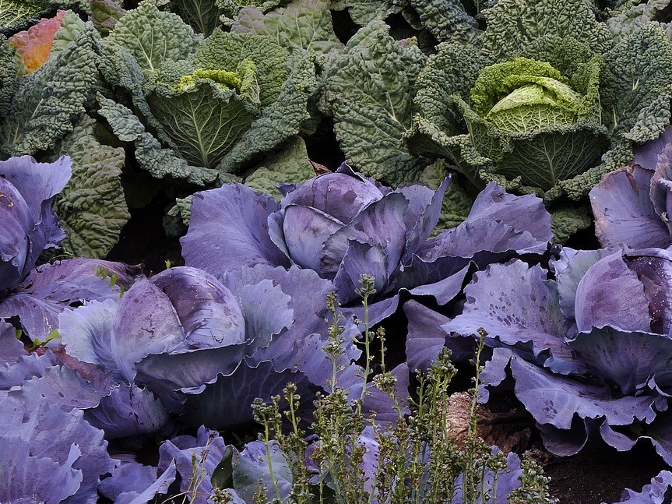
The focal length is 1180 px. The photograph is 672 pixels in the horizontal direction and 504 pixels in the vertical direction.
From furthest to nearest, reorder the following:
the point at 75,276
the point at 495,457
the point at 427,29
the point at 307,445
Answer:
the point at 427,29 → the point at 75,276 → the point at 307,445 → the point at 495,457

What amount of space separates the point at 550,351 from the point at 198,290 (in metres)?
0.94

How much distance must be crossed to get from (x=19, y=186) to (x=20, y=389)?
0.95 meters

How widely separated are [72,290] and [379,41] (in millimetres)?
1445

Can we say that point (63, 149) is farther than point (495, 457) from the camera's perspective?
Yes

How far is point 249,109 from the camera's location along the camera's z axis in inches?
170

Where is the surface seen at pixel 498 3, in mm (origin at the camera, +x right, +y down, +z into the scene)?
(612, -938, 4395)

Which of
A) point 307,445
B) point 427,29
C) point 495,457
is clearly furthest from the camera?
point 427,29

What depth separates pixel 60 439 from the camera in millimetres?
2836

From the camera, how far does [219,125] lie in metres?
4.35

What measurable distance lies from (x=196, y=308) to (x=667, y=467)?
1.29 meters

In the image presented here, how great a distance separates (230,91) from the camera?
4226 millimetres

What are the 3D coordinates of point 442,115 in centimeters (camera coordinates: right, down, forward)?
(39, -50, 428)

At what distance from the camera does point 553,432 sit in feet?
10.1

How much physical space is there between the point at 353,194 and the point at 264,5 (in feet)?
5.76

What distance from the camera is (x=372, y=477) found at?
8.91 feet

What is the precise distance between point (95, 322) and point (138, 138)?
122 cm

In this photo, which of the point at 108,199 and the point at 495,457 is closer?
the point at 495,457

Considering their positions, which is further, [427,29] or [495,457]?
[427,29]

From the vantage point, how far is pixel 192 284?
3.04 metres

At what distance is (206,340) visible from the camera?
297cm

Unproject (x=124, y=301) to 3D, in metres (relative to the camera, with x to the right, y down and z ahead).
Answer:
(-0.53, 0.13, 3.07)

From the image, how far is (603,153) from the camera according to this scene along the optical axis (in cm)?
413
